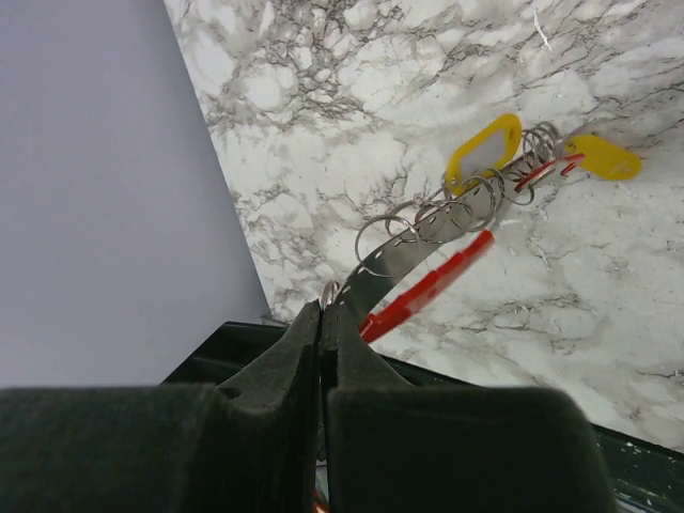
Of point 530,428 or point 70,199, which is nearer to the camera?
point 530,428

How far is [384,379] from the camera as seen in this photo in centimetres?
8.1

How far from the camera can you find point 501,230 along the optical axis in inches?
13.29

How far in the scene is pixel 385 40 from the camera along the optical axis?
35.1cm

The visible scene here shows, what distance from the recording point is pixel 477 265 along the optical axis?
37.0 cm

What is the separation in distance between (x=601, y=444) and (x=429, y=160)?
0.909ft

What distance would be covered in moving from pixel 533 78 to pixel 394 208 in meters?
0.167

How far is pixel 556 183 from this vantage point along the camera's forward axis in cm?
29.1

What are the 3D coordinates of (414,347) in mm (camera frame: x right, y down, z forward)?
(80, 102, 483)

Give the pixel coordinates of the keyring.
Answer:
(398, 258)

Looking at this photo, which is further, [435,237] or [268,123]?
[268,123]

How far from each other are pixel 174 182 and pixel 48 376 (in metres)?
0.338

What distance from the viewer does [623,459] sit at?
0.334m

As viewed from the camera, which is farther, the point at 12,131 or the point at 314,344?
the point at 12,131

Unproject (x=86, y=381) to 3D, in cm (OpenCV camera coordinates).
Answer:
(-38.4, 18.2, 61.9)

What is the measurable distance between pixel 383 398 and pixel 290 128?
50.0 centimetres

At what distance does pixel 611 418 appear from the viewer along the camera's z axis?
0.328 m

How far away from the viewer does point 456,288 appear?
15.63 inches
